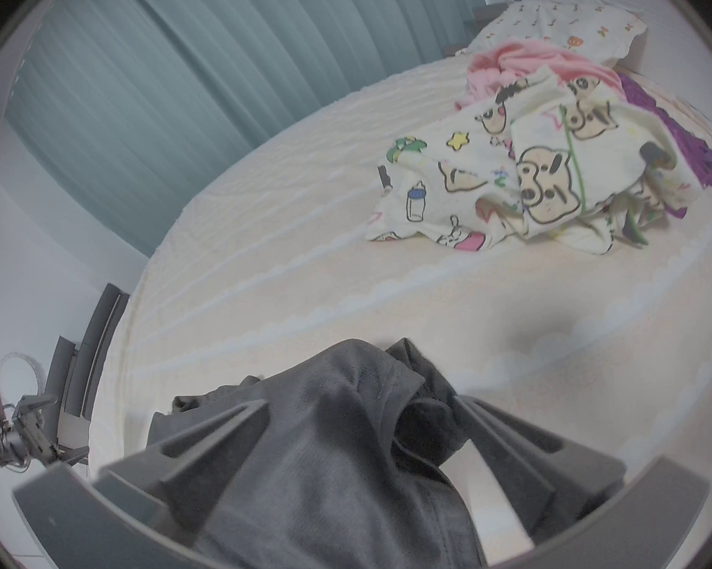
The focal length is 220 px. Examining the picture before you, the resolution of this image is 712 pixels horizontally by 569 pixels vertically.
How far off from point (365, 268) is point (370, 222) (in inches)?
2.11

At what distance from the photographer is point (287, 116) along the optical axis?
106.9cm

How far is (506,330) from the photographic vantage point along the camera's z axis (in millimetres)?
111

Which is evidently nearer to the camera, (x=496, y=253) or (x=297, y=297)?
(x=496, y=253)

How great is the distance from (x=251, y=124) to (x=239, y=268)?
1.315 m

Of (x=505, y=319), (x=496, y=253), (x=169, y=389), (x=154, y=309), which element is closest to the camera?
(x=505, y=319)

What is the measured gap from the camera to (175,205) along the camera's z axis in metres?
1.406

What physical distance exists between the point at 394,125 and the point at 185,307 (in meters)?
0.484

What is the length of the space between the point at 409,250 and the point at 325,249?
89mm

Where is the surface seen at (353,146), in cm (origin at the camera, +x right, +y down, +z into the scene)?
(-0.5, -24.6, 35.0)

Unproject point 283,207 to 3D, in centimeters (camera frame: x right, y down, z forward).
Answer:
(-11.4, -12.2, 32.5)

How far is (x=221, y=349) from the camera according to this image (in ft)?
0.691

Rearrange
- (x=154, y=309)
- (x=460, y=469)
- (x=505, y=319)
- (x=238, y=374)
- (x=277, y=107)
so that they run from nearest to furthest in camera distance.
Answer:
(x=460, y=469)
(x=505, y=319)
(x=238, y=374)
(x=154, y=309)
(x=277, y=107)

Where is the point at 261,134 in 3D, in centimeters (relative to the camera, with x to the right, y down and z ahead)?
(-58.5, -93.7, 112.9)

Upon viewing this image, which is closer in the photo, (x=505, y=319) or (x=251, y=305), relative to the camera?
(x=505, y=319)

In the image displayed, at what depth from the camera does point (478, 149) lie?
144 millimetres

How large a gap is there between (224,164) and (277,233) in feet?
4.705

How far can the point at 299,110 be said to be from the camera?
105.0cm

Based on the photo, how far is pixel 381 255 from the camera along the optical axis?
0.183 metres

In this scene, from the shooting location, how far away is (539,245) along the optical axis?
12.6 cm

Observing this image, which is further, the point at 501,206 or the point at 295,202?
the point at 295,202

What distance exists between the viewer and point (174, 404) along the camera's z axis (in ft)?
0.562

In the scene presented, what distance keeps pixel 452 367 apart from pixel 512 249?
0.094 meters
